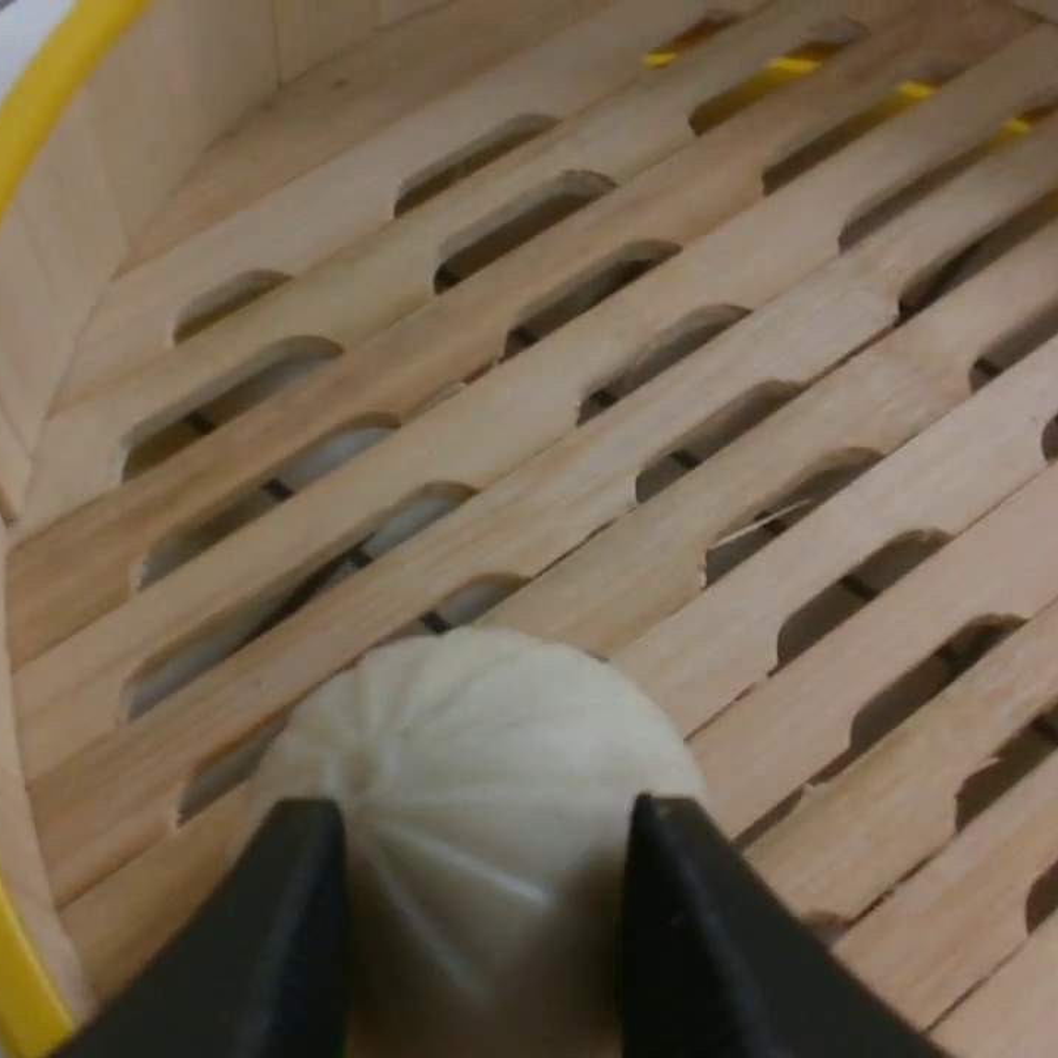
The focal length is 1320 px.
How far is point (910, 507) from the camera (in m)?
0.174
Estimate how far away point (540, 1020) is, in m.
0.108
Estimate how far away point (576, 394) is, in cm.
17.7
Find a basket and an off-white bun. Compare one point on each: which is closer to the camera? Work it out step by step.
Basket: pixel (748, 343), depth ≈ 18.2 cm
Off-white bun: pixel (487, 747), depth ≈ 11.4 cm
Compare the depths: 11.4 < 18.2
Answer: off-white bun
